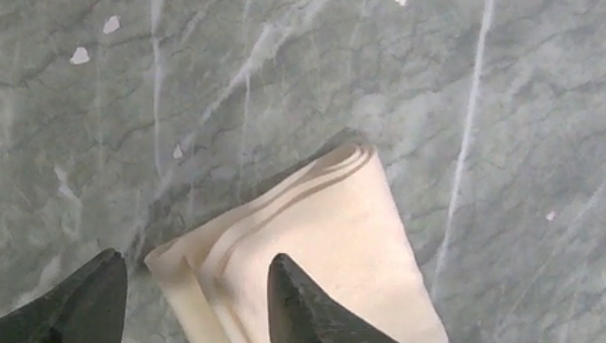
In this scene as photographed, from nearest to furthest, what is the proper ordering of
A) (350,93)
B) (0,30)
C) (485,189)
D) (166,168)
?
1. (0,30)
2. (166,168)
3. (350,93)
4. (485,189)

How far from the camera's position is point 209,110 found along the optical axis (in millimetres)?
157

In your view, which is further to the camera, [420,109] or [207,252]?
[420,109]

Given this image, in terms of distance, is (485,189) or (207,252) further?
(485,189)

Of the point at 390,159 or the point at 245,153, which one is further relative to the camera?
the point at 390,159

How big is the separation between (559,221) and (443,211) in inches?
2.25

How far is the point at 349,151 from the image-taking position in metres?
0.182

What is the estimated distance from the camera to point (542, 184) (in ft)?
0.744

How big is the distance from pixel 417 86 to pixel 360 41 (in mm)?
26

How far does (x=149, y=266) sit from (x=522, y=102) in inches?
5.39

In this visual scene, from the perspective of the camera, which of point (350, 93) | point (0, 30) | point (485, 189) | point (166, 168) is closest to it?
point (0, 30)

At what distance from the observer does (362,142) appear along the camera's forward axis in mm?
184

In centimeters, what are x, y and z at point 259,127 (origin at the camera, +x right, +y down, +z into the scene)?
(-1.3, -1.2, 16.6)

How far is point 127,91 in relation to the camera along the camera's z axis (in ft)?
0.477

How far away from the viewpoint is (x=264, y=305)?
0.563 feet

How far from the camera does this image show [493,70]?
0.202m

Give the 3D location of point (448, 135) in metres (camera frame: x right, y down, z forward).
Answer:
(0.046, -0.012, 0.200)

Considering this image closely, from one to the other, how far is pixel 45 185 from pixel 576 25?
18.1 cm

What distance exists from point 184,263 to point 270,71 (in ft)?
0.193

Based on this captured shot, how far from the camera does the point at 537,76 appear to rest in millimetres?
212

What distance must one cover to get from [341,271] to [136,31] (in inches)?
3.69

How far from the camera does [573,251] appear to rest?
0.245m

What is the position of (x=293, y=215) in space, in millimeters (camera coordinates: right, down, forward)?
(-3, 13, 173)
